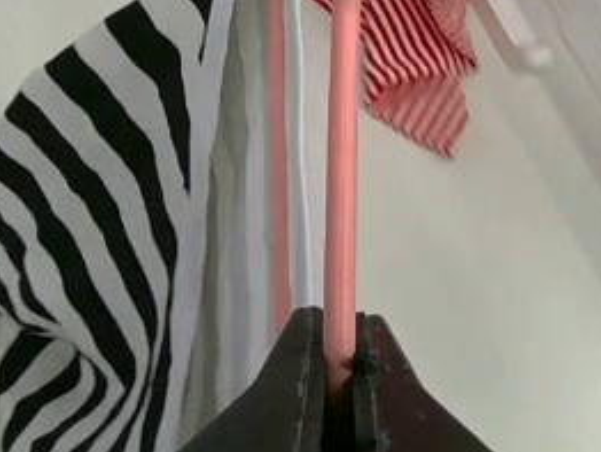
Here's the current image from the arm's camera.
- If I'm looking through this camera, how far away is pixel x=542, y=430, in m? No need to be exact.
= 0.57
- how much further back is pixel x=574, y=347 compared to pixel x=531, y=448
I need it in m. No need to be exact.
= 0.53
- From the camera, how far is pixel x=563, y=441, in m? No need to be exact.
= 0.57
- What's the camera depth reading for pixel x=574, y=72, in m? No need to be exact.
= 0.72
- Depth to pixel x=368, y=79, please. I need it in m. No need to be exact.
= 0.66
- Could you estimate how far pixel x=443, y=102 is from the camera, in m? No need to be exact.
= 0.67
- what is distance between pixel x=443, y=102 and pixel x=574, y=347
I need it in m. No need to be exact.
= 0.20
